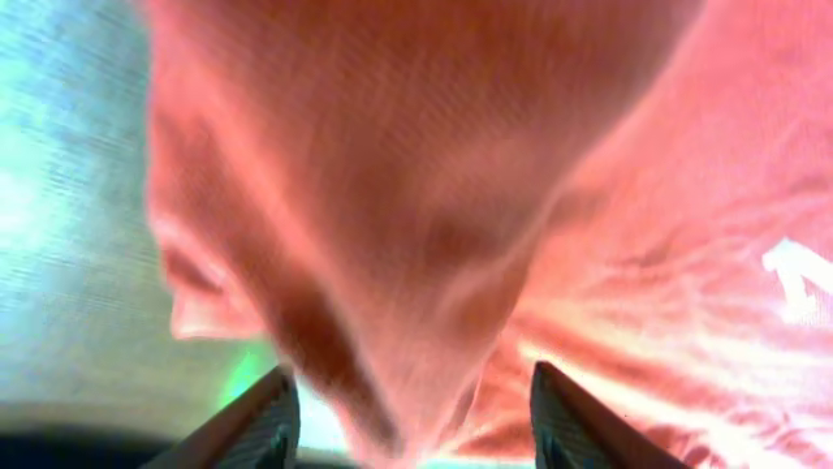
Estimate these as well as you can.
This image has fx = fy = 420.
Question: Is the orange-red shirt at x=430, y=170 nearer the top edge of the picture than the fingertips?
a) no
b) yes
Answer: b

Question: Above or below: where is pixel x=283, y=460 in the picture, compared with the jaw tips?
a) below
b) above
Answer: a

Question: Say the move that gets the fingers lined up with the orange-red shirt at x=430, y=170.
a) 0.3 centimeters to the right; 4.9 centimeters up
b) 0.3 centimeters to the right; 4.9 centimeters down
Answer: a

